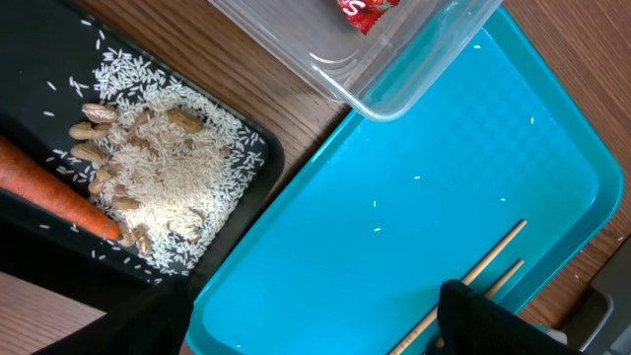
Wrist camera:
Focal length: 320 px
- how about the spot at pixel (263, 16), is it farther than 200 mm from the camera
- Yep
- Let me know the depth of the spot at pixel (546, 302).
- Approximately 390 mm
- I need to know which of the spot at pixel (63, 282) and the spot at pixel (545, 325) is farther from the camera.
- The spot at pixel (545, 325)
- Between the spot at pixel (394, 92) and the spot at pixel (191, 217), which is at greater depth?
- The spot at pixel (191, 217)
- Please report the distance between the lens and the spot at pixel (174, 250).
- Approximately 281 mm
- Find the distance between the spot at pixel (263, 16) and the spot at pixel (394, 92).
- Approximately 129 mm
